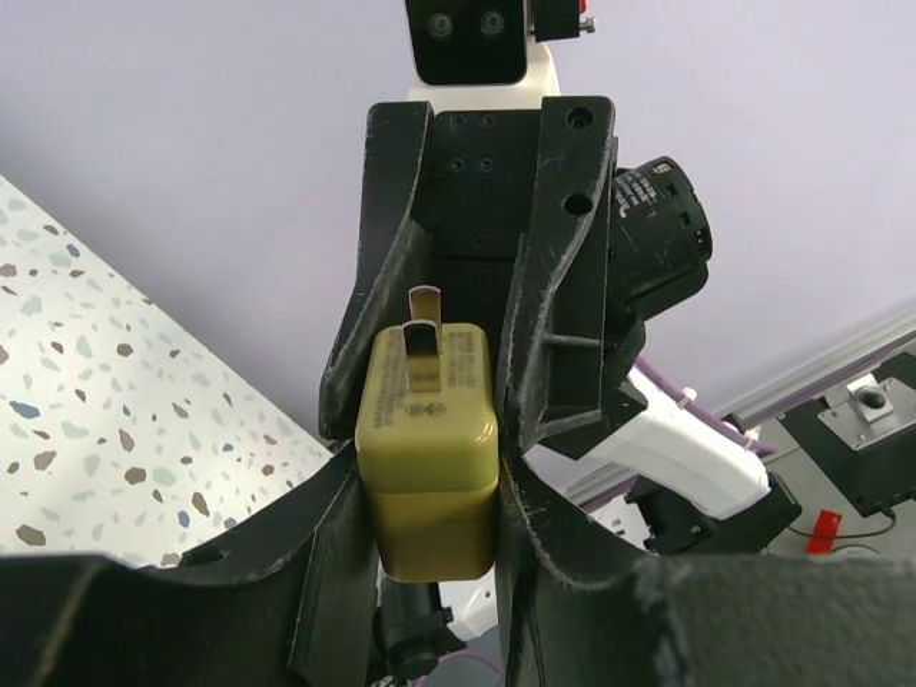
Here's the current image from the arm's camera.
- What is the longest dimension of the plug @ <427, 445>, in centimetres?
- Somewhere around 6.4 cm.
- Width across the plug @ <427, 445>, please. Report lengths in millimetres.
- I'd say 26 mm.
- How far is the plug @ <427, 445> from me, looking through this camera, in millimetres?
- I'd estimate 101 mm.
